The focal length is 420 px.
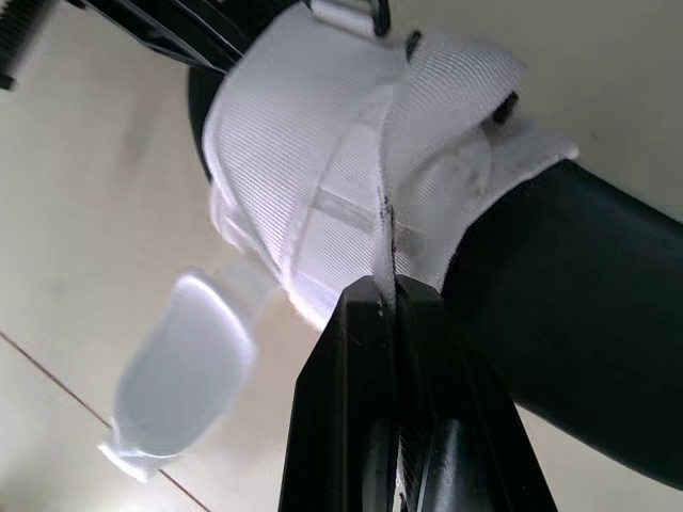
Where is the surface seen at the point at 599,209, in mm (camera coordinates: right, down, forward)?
(83, -16, 134)

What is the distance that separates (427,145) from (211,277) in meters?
0.090

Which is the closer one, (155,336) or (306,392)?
(306,392)

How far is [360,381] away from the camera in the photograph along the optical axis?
0.062 metres

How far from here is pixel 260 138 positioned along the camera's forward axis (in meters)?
0.124

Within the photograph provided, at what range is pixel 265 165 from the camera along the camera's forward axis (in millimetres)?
124

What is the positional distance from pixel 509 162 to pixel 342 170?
47 mm

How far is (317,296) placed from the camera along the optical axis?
4.77 inches

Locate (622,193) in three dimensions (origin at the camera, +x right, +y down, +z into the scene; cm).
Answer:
(8.9, -2.1, 13.2)

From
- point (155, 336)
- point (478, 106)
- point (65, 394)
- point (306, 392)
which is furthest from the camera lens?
point (65, 394)

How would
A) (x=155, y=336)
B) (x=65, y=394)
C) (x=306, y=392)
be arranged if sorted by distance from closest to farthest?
(x=306, y=392) < (x=155, y=336) < (x=65, y=394)

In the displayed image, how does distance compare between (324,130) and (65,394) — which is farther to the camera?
(65,394)

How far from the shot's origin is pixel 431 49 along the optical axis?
0.322 ft

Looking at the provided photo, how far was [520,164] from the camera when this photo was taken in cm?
11.8

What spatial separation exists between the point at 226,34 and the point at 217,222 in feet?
0.208

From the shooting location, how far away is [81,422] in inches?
10.40

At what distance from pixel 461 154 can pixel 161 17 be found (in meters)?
0.106

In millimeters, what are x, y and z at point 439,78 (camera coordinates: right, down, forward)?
(22, -42, 97)

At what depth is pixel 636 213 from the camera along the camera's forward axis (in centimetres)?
13.2

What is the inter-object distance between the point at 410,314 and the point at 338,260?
4.5cm

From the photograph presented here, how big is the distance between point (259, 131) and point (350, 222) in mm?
40

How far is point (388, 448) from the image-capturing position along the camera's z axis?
6.0cm

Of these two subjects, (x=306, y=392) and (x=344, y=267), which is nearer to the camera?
(x=306, y=392)
